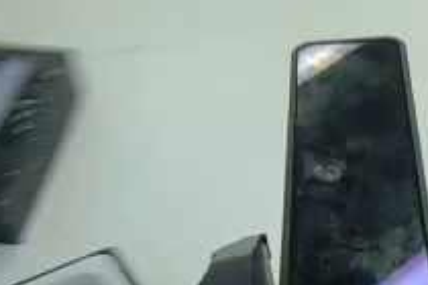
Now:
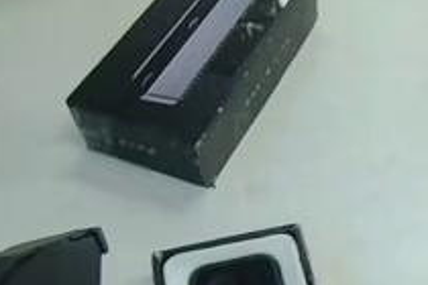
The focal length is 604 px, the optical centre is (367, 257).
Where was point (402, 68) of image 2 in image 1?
[172, 117]
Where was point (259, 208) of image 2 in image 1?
[71, 248]
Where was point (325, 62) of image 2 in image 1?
[102, 124]
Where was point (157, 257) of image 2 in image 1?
out of view
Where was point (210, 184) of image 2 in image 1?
[20, 240]
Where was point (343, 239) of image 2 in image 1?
[153, 256]
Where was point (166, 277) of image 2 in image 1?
out of view
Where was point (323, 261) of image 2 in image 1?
[139, 277]
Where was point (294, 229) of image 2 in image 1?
[110, 249]
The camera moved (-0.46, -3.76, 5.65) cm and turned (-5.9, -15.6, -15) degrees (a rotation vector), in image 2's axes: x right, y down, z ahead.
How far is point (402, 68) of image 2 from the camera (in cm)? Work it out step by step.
In image 1: (172, 117)
Lens distortion: small
Without the rotation = (172, 117) rotated by (5.9, 15.6, 15) degrees = (388, 32)
Parallax in y = 32 - 68 = -36 px
Pixels from centre = 32 - 257 = -225 px
Depth = (focal length · move down - pixels from centre · move ahead) / parallax = (604 · (-3.76) - (-225) · 5.65) / (-36) = (-2271.04 - (-1271.25)) / (-36) = -999.79 / (-36) = 27.8 cm
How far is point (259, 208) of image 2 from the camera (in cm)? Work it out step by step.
In image 1: (71, 248)
Lens distortion: small
Without the rotation = (71, 248) rotated by (5.9, 15.6, 15) degrees = (270, 139)
Parallax in y = 139 - 208 = -69 px
Pixels from centre = 139 - 257 = -118 px
Depth = (focal length · move down - pixels from centre · move ahead) / parallax = (604 · (-3.76) - (-118) · 5.65) / (-69) = (-2271.04 - (-666.7)) / (-69) = -1604.34 / (-69) = 23.3 cm
